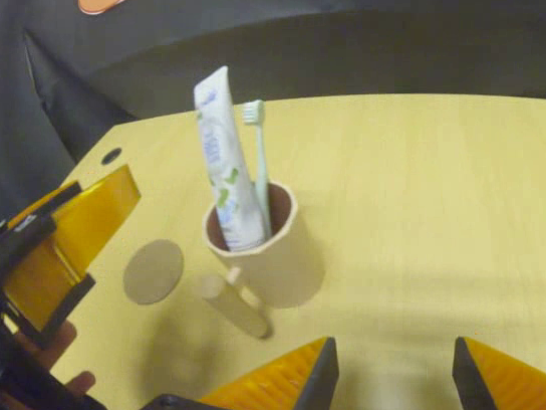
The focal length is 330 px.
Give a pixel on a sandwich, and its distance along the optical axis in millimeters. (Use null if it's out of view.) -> null
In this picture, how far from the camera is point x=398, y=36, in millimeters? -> 415mm
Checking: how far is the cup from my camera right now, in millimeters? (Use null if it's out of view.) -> 227mm
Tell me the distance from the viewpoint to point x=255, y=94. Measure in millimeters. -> 611mm
